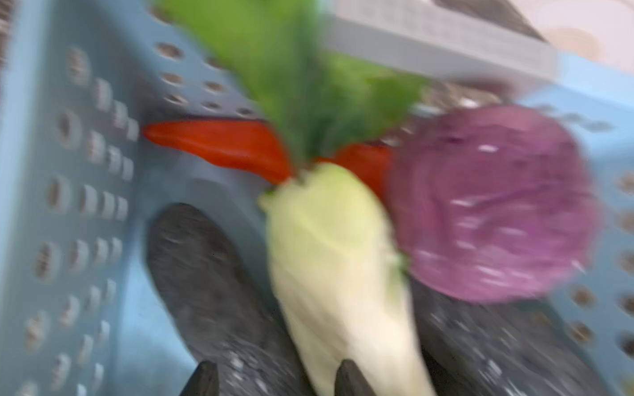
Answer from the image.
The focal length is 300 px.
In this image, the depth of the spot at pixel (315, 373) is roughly 10.8 centimeters.
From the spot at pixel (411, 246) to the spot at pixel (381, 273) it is 1.1 centimeters.
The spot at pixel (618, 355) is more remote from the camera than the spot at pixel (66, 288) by 6.0 centimeters.
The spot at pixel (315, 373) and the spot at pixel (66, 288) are 8.6 centimeters apart.
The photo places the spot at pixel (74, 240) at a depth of 7.9 centimeters.
